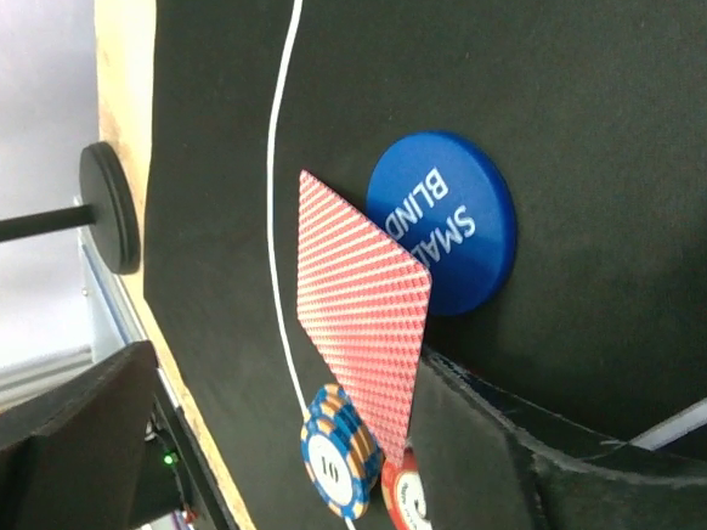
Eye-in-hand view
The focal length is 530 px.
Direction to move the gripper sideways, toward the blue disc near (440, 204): right.
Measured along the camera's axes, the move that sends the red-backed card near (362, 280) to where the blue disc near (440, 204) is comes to 2 centimeters to the right, 2 centimeters up and 2 centimeters back.
